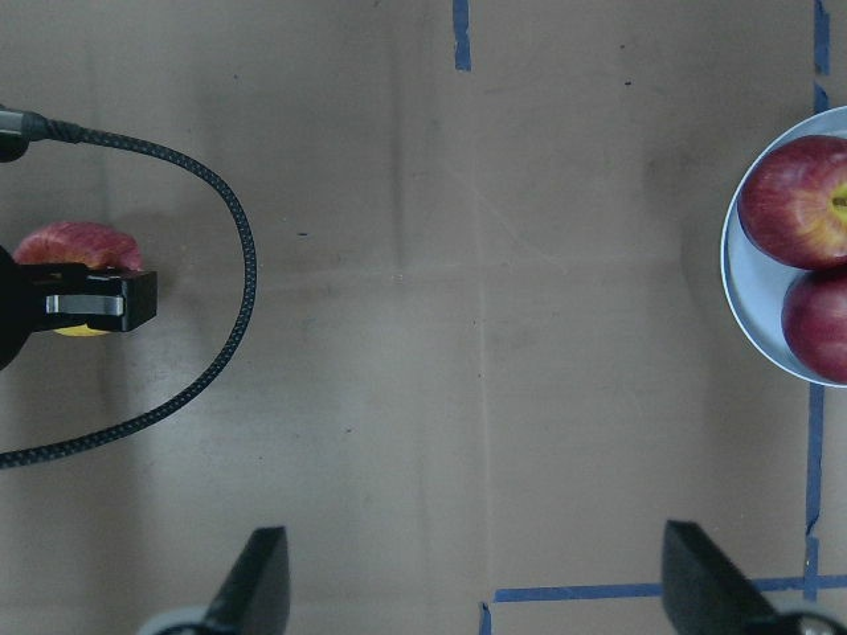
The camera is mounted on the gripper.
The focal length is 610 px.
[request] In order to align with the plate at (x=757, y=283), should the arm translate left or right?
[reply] right
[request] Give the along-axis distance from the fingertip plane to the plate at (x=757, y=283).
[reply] roughly 251 mm
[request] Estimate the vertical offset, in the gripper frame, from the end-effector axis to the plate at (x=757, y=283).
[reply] up 58 mm
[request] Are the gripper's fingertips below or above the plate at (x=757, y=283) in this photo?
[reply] below
